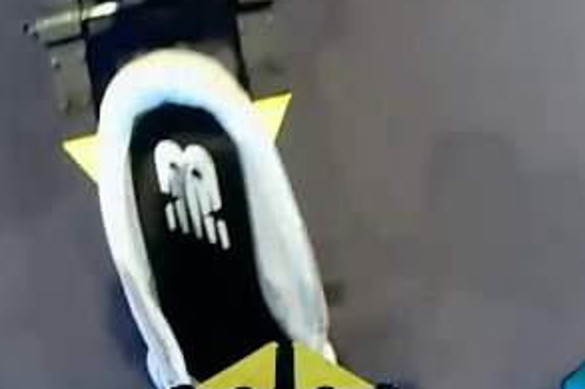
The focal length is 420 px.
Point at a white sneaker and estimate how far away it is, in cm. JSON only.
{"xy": [204, 224], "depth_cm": 21.5}
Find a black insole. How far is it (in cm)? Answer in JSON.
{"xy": [212, 304], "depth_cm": 22.1}
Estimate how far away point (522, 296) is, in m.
0.294
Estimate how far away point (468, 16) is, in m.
0.279
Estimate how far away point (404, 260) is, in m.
0.277
